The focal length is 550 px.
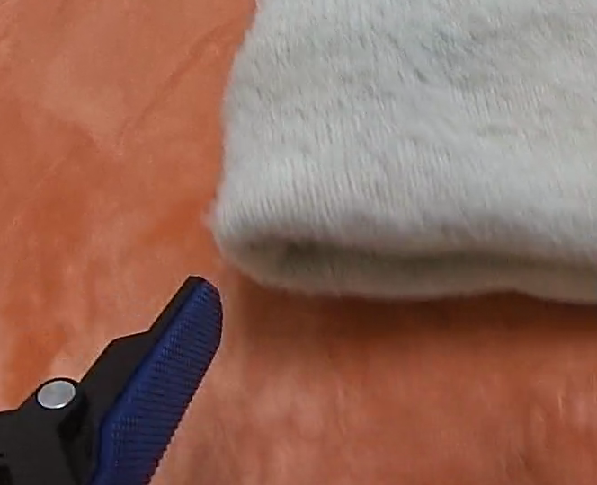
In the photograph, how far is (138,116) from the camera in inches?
9.45

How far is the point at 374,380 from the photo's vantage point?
0.602 ft

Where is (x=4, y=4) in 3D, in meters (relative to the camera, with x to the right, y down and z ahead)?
(-0.194, -0.134, 0.293)

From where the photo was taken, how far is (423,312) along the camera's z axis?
0.190 meters

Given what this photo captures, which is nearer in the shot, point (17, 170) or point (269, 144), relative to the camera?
point (269, 144)

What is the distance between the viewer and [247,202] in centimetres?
14.3

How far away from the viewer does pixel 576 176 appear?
0.137m

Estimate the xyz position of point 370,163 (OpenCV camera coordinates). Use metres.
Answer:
(0.018, -0.020, 0.139)

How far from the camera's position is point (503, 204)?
137mm

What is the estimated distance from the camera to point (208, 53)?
25.2cm

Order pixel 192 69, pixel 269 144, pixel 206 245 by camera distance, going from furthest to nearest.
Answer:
pixel 192 69 → pixel 206 245 → pixel 269 144

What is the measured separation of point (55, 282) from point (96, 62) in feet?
0.378

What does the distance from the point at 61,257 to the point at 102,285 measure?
0.024 meters

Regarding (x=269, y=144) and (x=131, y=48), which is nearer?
(x=269, y=144)

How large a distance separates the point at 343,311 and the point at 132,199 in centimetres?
9.7

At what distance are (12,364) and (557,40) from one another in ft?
0.766

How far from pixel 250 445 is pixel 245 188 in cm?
9.1

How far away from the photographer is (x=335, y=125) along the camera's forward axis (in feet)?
0.478

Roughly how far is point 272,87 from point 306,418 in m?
0.107

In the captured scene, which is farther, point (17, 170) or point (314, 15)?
point (17, 170)

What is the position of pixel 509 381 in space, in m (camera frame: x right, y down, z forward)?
(0.069, 0.050, 0.176)

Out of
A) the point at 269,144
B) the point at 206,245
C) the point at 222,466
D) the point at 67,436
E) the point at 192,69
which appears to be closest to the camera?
the point at 67,436

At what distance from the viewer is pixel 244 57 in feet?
0.547
